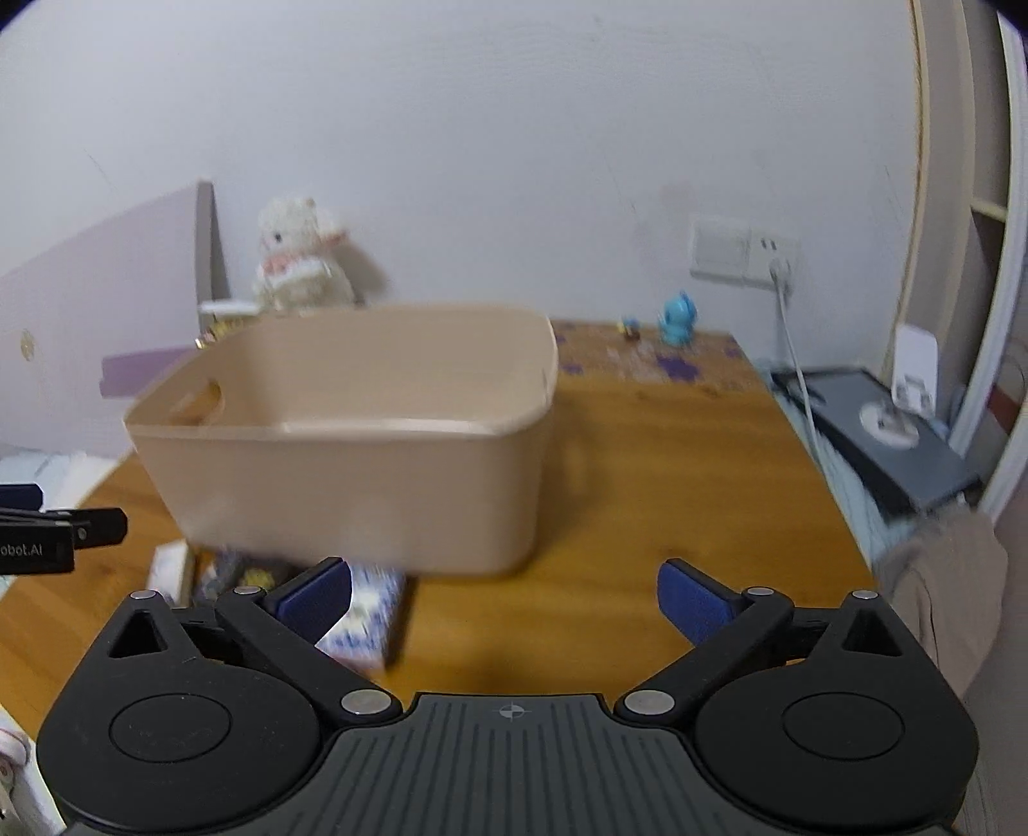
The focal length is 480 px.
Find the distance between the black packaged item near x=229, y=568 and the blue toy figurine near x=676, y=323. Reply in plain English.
Between the black packaged item near x=229, y=568 and the blue toy figurine near x=676, y=323, the distance is 58.7 centimetres.
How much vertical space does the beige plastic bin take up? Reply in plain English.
The beige plastic bin stands 11.9 centimetres high.
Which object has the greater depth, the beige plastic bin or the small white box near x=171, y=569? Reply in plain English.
Of the beige plastic bin and the small white box near x=171, y=569, the more distant from the viewpoint is the small white box.
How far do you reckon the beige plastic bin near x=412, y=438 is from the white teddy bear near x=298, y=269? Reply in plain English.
The distance of the beige plastic bin near x=412, y=438 from the white teddy bear near x=298, y=269 is about 50.4 centimetres.
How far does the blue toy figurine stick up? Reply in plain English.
As it sits, the blue toy figurine is 6.1 centimetres tall.
